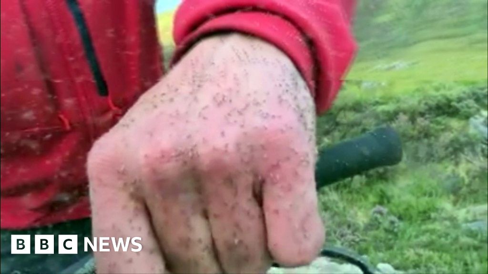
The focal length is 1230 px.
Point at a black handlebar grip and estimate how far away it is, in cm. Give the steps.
Position in the image: (358, 156)
Opposite edges: (315, 172), (399, 139)
Size in pixels = sqrt((399 - 315)**2 + (172 - 139)**2) = 90 px
True size ~ 6.5 cm
Depth = focal length * true size / size in pixels = 1230 * 6.5 / 90 = 88.8 cm
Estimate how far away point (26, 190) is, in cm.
98.0
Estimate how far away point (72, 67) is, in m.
0.91
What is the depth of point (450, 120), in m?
1.05
